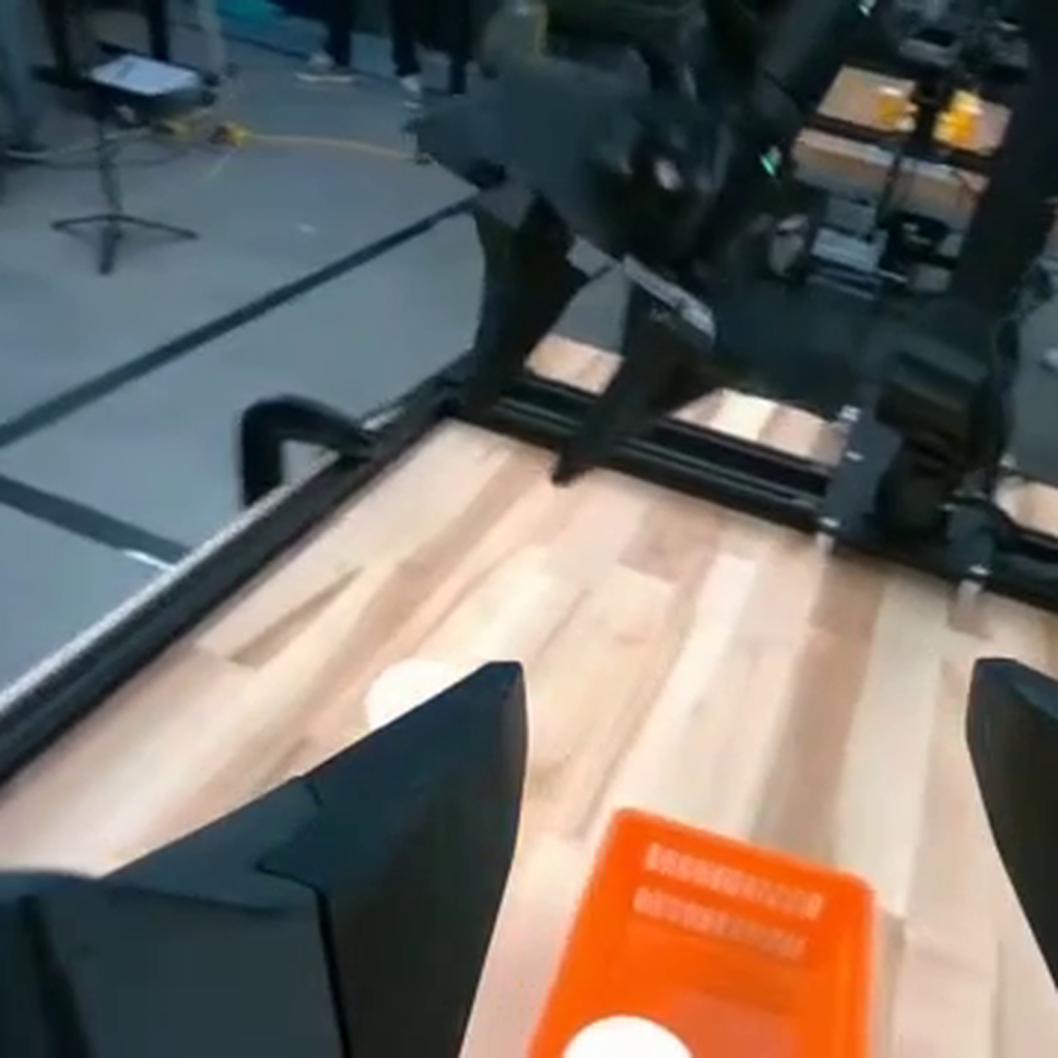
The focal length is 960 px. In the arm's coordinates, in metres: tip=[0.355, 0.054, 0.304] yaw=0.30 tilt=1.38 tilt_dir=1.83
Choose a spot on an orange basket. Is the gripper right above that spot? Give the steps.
Orange basket: pixel (718, 944)
Going straight down, the gripper lands: below the image
Error right in the image ≈ 0.065 m
Error up in the image ≈ 0.180 m
Image right, in the arm's axes = (cos(yaw), sin(yaw)) = (cos(0.30), sin(0.30)) = (0.955, 0.296)
Image up, in the arm's axes = (-sin(yaw), cos(yaw)) = (-0.296, 0.955)
Move = error right * image right + error up * image up = 0.065 * (0.955, 0.296) + 0.180 * (-0.296, 0.955) = (0.009, 0.191) m
Goal = tip + move = (0.355, 0.054) + (0.009, 0.191) = (0.364, 0.245) m
Length of the move = sqrt(0.009^2 + 0.191^2) = 0.191 m
Lined up (within 0.02 m)? 0.191 >= 0.02, so no
